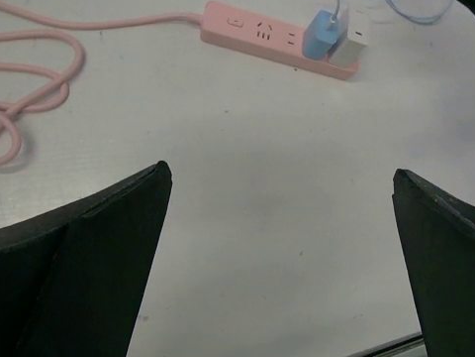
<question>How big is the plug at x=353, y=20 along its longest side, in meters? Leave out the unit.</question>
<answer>0.069</answer>
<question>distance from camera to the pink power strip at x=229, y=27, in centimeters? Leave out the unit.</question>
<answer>45.8</answer>
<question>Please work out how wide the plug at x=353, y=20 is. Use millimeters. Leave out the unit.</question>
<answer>33</answer>
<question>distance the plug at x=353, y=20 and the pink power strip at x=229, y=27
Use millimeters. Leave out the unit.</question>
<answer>147</answer>
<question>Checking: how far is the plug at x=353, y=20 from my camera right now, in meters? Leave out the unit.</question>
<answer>0.451</answer>
